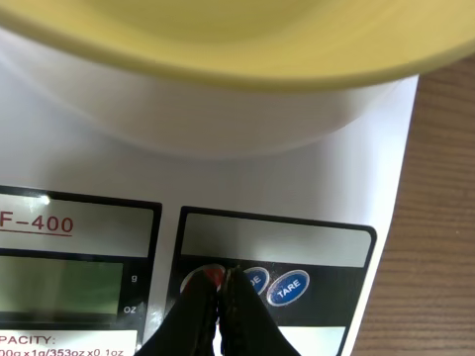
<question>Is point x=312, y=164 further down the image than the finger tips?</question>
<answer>no</answer>
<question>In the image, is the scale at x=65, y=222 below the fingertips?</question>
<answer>no</answer>
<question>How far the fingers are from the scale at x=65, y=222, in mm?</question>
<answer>47</answer>
